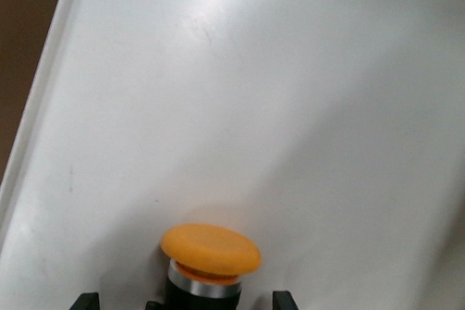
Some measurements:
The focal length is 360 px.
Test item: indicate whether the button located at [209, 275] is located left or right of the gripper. Right.
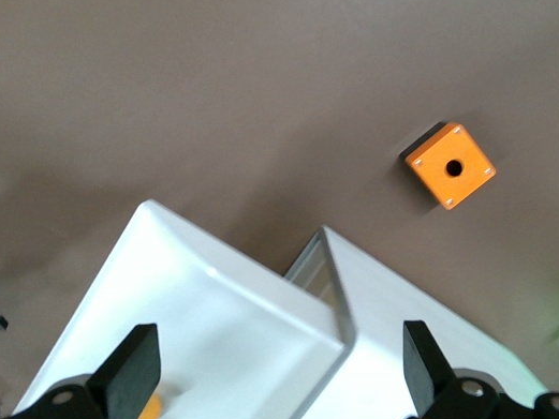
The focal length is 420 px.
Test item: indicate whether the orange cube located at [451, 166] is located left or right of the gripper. Right.
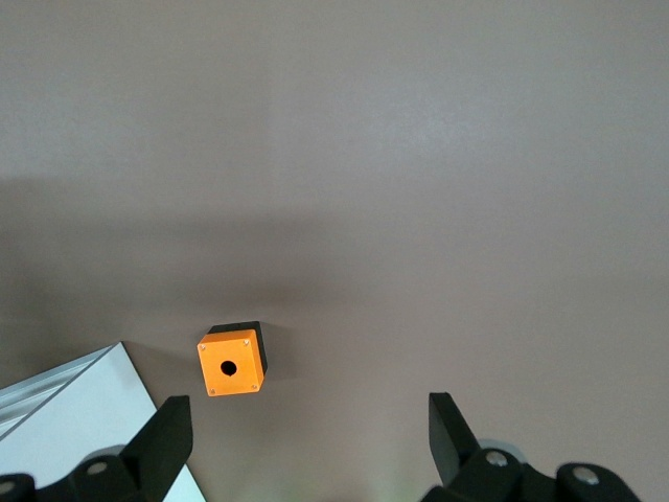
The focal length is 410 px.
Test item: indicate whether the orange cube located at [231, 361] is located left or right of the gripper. Left.
